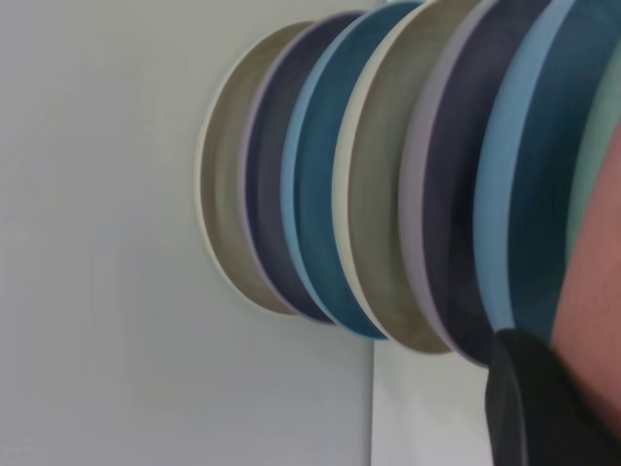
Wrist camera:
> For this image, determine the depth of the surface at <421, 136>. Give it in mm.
240 millimeters.
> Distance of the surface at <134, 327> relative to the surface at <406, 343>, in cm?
14.9 centimeters.
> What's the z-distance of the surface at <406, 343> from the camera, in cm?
30.4 centimeters.
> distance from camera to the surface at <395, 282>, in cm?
28.6 centimeters.
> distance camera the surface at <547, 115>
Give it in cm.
22.2 centimeters.
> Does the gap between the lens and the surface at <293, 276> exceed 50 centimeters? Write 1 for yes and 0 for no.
0
